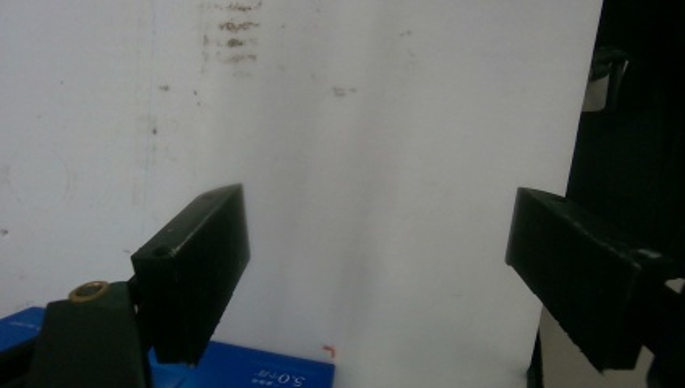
what depth is the surface at (336,42) at
Measure in centimetres.
23.8
What's the z-distance of the surface at (635,47) from the camera? Measure in centimetres.
39.3
For this image, determine the depth of the surface at (310,33). Measure in centimetres.
23.9
If you stretched a string from the surface at (310,33) straight to the surface at (417,219), how long would it be? Measure in centimetres.
14.8
Which object lies further away from the lens, the surface at (624,288) or the surface at (268,299)?
surface at (268,299)
